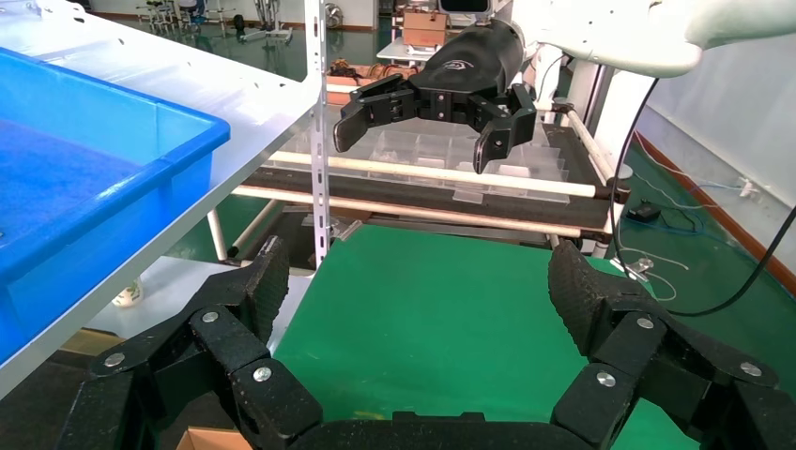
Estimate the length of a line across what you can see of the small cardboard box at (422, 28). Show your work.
Real span ≈ 34.6 cm
Edges: (403, 27), (445, 31)
Apparent span = sqrt((445 - 403)^2 + (31 - 27)^2) = 42 px
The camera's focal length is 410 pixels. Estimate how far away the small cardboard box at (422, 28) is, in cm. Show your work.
Depth = focal length * real span / apparent span = 410 * 34.6 / 42 = 337.8 cm
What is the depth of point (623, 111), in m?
1.511
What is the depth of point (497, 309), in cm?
66.8
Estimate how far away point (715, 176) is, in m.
2.427
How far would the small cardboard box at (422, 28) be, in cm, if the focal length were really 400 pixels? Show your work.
Depth = focal length * real span / apparent span = 400 * 34.6 / 42 = 329.5 cm
